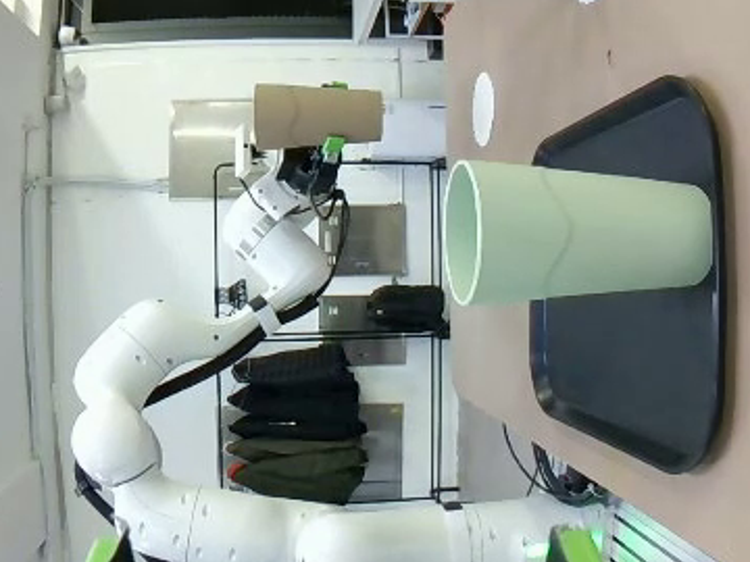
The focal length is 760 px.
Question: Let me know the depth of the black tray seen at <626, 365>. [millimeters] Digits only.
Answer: 552

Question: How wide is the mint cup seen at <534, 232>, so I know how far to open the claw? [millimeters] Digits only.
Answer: 70

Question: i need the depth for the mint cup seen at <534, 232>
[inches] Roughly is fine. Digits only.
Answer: 16

